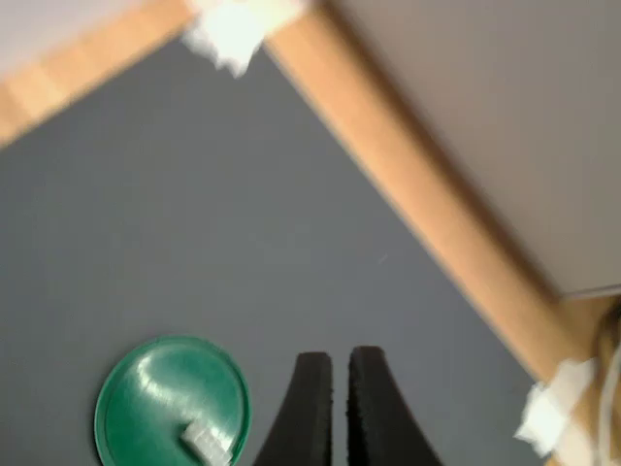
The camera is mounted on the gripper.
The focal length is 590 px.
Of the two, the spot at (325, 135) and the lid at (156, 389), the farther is the spot at (325, 135).
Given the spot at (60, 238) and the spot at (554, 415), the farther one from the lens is the spot at (554, 415).
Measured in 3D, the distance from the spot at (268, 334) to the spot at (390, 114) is 18.0 cm.
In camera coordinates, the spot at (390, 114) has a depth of 42.1 cm.
